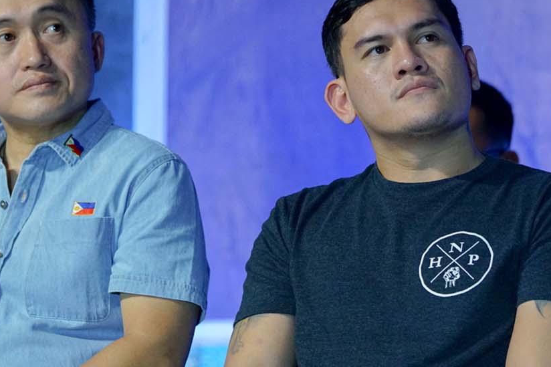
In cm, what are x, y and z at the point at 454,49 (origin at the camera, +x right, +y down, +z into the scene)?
(34, -26, 412)

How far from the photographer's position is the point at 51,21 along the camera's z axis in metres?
4.57

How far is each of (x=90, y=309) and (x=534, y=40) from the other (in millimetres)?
2078

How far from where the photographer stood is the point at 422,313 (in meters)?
3.63

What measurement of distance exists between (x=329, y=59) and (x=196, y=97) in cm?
193

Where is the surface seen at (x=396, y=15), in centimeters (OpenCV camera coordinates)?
(23, -32, 414)

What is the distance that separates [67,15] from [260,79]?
1.76 m

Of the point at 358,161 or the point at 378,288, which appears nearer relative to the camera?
the point at 378,288

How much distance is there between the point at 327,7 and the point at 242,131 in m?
0.45

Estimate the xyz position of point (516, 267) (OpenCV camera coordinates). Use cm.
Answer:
(41, 14, 362)

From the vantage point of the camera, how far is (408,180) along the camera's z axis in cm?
407

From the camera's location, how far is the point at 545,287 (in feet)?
11.3

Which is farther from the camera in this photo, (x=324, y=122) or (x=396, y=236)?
(x=324, y=122)

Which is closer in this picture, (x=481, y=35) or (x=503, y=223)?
(x=503, y=223)

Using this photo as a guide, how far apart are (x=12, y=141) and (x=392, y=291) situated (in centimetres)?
127

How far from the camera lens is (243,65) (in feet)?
20.8

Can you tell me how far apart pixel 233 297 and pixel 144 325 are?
222cm

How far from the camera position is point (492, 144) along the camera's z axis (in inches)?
223

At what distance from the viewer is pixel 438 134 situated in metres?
4.01

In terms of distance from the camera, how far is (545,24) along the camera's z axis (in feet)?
19.1

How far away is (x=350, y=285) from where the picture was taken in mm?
3810
